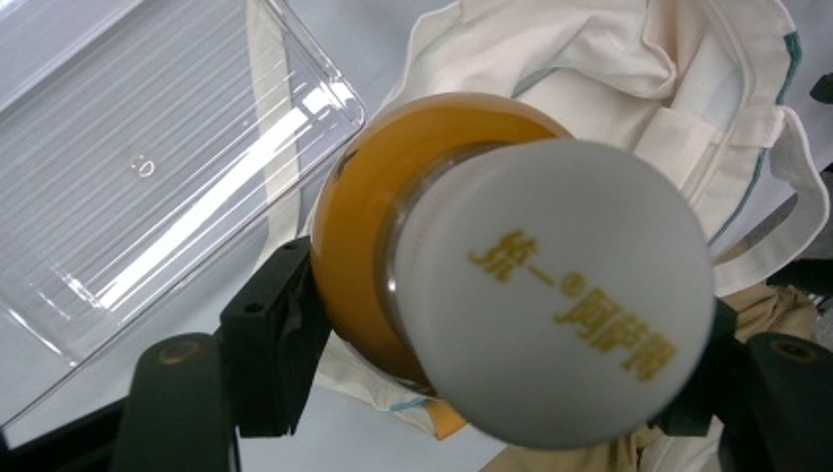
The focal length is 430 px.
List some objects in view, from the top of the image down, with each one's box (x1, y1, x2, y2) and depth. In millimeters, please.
1. clear plastic tray: [0, 0, 363, 425], 273 mm
2. white cloth bag: [383, 0, 829, 295], 274 mm

